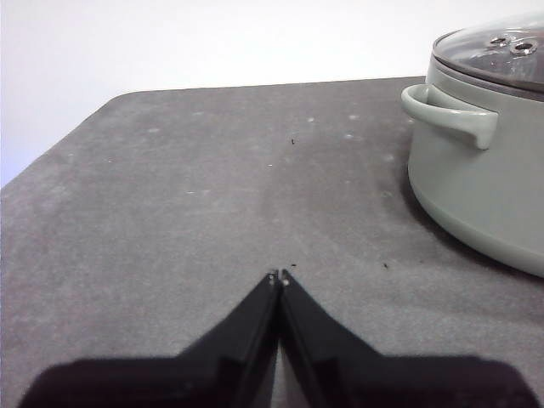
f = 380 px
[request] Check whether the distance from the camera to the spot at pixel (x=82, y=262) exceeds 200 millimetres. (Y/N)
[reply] Y.
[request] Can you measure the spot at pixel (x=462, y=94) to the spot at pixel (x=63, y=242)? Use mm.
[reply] 355 millimetres.
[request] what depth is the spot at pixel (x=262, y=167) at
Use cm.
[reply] 47 centimetres.
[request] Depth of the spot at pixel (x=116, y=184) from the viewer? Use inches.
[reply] 18 inches.
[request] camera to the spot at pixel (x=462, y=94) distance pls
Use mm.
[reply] 262 millimetres.
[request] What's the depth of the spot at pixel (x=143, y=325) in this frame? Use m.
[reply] 0.27 metres.
